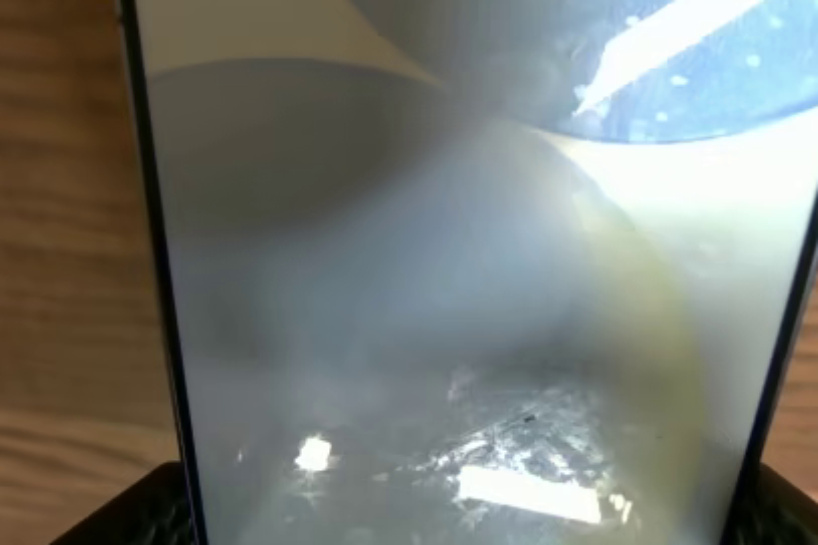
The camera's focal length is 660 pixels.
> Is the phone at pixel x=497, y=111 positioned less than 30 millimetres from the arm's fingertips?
No.
